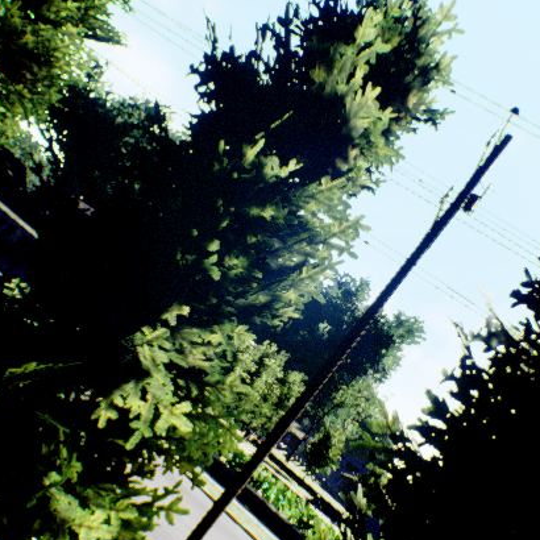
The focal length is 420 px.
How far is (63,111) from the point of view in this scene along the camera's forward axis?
60528 mm

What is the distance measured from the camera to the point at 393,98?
669 centimetres

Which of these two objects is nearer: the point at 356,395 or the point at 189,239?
the point at 189,239

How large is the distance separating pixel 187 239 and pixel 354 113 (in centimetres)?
273

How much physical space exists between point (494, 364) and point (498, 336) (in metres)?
0.70

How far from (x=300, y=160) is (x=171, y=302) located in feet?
9.14

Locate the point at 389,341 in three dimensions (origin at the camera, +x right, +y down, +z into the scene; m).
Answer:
(22.78, 13.63, 76.56)

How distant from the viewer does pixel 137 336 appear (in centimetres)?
456

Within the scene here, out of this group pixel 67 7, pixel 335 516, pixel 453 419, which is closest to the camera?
pixel 453 419

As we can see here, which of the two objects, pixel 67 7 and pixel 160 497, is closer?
pixel 160 497

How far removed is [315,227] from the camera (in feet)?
18.5

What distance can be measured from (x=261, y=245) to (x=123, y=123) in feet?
220

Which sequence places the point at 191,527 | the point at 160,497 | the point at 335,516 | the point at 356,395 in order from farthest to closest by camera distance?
the point at 356,395, the point at 335,516, the point at 191,527, the point at 160,497

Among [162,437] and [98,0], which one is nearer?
[162,437]

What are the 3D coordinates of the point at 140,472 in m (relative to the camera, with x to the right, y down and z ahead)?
(-1.46, 2.35, 5.01)

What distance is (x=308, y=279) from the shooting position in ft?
17.7

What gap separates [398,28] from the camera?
6102 mm

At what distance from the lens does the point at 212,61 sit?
6026mm

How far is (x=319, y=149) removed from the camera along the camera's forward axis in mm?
6181

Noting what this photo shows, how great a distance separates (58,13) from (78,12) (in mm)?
381

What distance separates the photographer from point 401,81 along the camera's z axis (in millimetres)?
6519

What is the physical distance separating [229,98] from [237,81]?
39 cm

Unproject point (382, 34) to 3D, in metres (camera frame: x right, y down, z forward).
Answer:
(1.69, -3.43, 6.19)
